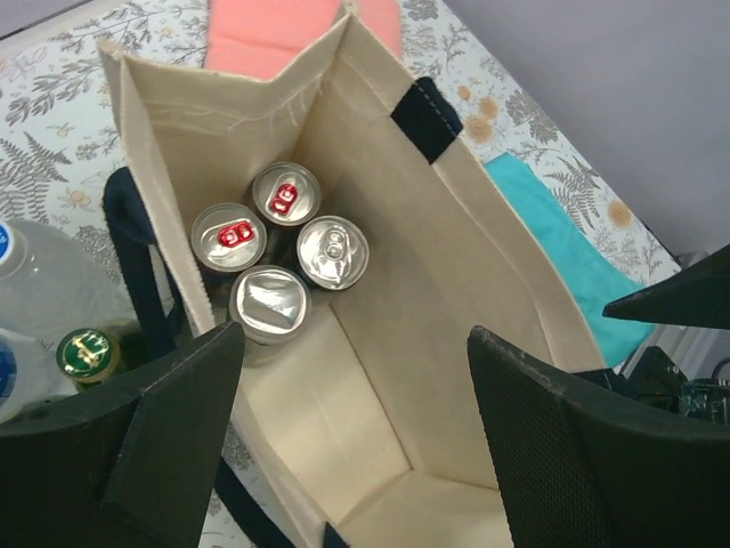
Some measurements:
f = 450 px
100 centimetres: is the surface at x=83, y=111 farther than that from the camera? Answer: no
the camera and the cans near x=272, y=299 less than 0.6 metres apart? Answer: yes
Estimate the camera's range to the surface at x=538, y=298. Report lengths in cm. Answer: 26.1 centimetres
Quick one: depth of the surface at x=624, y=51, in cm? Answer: 54.3 centimetres
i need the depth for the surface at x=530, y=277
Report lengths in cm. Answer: 26.0 centimetres
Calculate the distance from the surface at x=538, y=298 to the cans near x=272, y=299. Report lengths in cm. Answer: 16.7 centimetres
